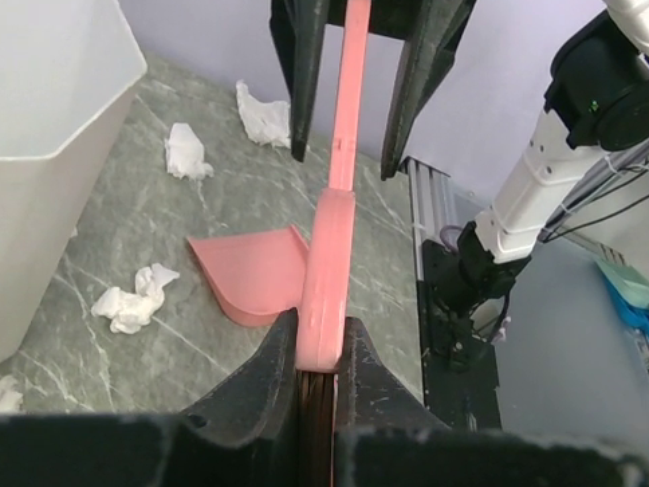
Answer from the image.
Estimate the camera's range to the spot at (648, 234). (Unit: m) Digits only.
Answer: 1.034
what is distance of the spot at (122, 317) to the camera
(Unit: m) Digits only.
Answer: 0.481
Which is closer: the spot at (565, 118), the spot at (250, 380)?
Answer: spot at (250, 380)
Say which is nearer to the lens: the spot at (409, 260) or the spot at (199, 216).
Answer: spot at (199, 216)
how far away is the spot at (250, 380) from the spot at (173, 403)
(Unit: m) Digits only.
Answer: 0.417
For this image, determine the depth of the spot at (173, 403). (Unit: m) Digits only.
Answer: 0.476
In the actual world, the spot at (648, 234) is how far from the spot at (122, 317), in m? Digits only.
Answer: 1.011
